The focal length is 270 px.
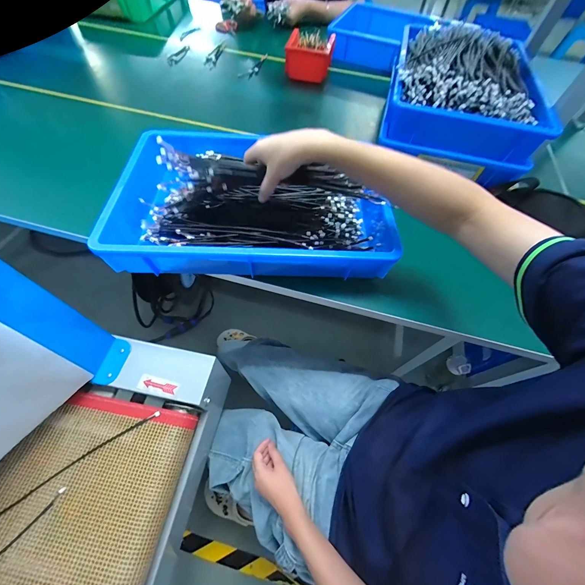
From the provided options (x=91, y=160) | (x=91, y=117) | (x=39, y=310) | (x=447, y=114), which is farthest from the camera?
(x=91, y=160)

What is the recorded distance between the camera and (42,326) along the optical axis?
34.6 centimetres

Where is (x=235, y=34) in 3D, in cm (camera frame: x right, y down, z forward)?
(-21.7, -97.3, 102.0)

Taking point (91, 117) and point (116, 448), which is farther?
point (91, 117)

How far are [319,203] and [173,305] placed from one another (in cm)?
86.2

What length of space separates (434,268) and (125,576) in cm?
64.5

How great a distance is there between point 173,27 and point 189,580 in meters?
2.029

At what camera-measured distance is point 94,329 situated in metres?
0.440

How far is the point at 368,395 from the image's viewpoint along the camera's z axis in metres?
0.512

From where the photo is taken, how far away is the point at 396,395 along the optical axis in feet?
1.712

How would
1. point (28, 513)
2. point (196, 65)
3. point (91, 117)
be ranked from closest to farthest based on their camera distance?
point (28, 513), point (196, 65), point (91, 117)

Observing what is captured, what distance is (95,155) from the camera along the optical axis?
1.158 metres

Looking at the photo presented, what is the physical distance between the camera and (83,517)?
0.388 metres

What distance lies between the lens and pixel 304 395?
56.4 cm

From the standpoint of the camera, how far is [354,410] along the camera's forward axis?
50.8cm

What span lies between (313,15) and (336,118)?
54.8 cm

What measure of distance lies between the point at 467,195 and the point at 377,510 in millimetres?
417

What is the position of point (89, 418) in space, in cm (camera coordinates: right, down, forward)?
(-33.3, 20.7, 44.2)

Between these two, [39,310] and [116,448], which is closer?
[39,310]

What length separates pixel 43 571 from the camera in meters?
0.357

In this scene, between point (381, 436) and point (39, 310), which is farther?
point (381, 436)

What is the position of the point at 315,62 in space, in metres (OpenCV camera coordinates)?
(0.067, -0.652, 0.767)

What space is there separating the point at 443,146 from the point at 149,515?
0.828 meters
